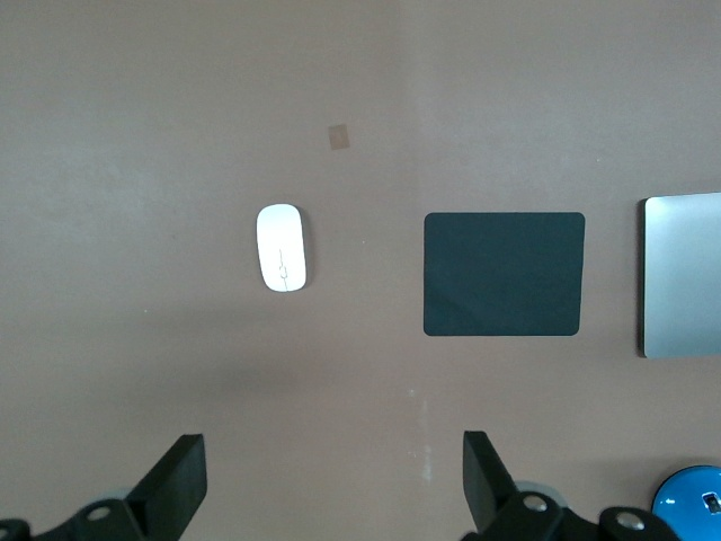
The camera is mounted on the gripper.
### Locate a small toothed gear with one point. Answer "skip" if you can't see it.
skip

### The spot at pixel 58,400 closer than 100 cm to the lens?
yes

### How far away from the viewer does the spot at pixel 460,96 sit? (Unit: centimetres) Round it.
54

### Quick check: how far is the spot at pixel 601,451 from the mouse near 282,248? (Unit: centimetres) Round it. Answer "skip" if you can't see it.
52

